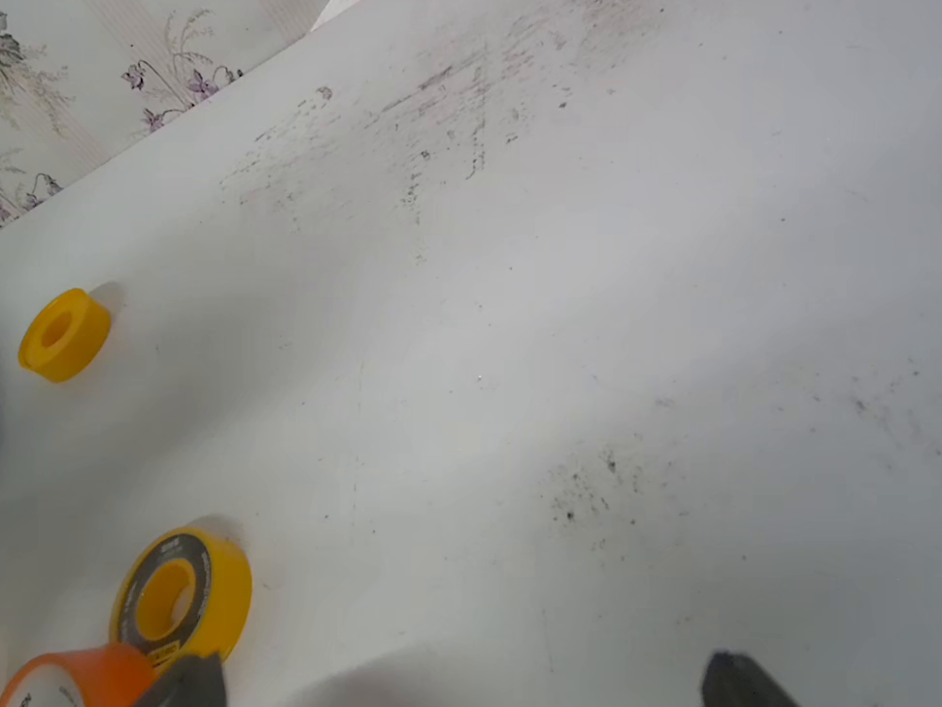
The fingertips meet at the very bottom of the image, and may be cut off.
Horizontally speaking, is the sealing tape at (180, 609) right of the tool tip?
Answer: No.
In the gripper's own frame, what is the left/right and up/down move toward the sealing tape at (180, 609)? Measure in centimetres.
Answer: 10.7 cm to the left, 12.3 cm down.
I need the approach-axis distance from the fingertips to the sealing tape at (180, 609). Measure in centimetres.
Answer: Approx. 11.8 cm.
